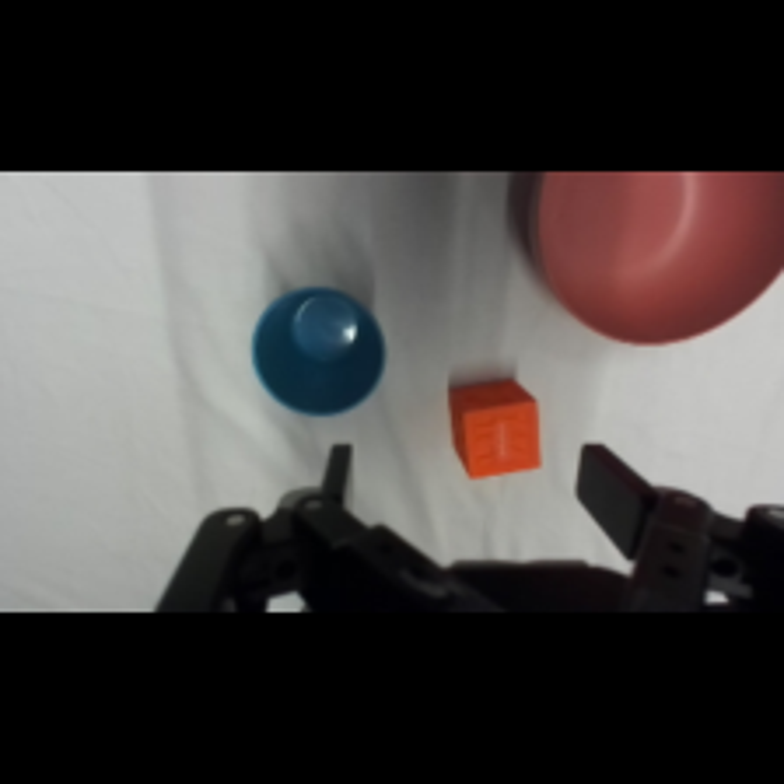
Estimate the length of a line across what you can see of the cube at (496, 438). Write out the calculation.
True span ≈ 7.5 cm
Endpoints: (489, 379), (501, 473)
Span in the image = √((501 - 489)² + (473 - 379)²) = 95 px
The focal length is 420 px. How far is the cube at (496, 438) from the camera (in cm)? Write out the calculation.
Distance = focal length · true span / span in the image = 420 · 7.5 / 95 = 33.2 cm
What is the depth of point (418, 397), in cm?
34.7
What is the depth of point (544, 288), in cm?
32.5
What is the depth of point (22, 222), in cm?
28.7
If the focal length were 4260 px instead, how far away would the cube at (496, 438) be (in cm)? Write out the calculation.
Distance = focal length · true span / span in the image = 4260 · 7.5 / 95 = 336.3 cm
